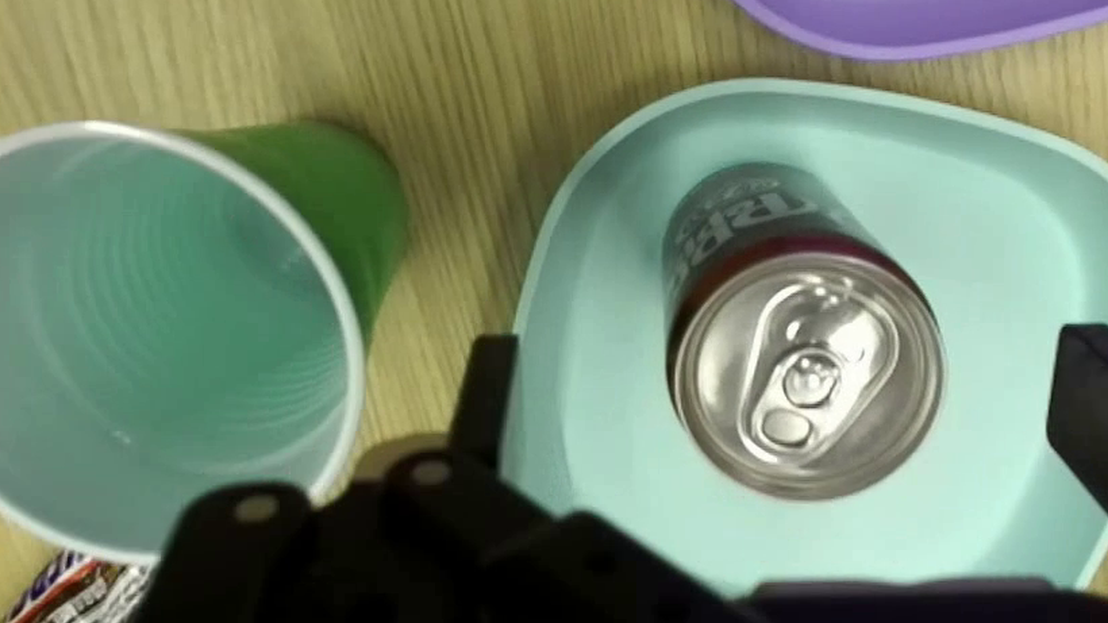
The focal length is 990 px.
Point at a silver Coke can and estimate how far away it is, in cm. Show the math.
Position in the image: (806, 365)
Edges: (688, 429), (880, 247)
Size in pixels = sqrt((880 - 688)^2 + (429 - 247)^2) = 265 px
Actual size: about 5.3 cm
Distance from the camera = focal length * actual size / size in pixels = 990 * 5.3 / 265 = 19.8 cm
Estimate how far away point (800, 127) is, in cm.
28.6
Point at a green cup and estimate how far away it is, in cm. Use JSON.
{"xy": [145, 270], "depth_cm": 26.1}
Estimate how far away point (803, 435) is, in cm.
20.2
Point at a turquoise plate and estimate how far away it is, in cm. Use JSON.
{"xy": [1010, 219], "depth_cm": 29.6}
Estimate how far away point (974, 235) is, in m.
0.298
